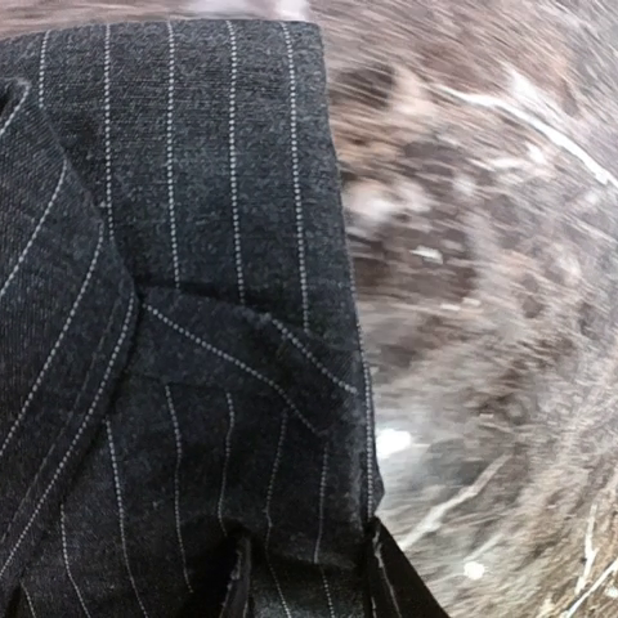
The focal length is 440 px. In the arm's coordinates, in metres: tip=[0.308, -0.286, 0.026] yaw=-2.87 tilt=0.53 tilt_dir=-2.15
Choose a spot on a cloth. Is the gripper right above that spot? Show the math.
Cloth: at (135, 434)
Spot straight below the gripper: (308, 544)
Error right in the picture ≈ -0.034 m
Error up in the picture ≈ 0.033 m
Picture right, in the arm's axes = (cos(yaw), sin(yaw)) = (cos(-2.87), sin(-2.87)) = (-0.963, -0.268)
Picture up, in the arm's axes = (-sin(yaw), cos(yaw)) = (0.268, -0.963)
Move = error right × picture right + error up × picture up = -0.034 × (-0.963, -0.268) + 0.033 × (0.268, -0.963) = (0.042, -0.023) m
New position = tip + move = (0.308, -0.286) + (0.042, -0.023) = (0.350, -0.309) m
Distance to move = √(0.042² + (-0.023)²) = 0.048 m
Lined up (within 0.02 m)? 0.048 ≥ 0.02, so no
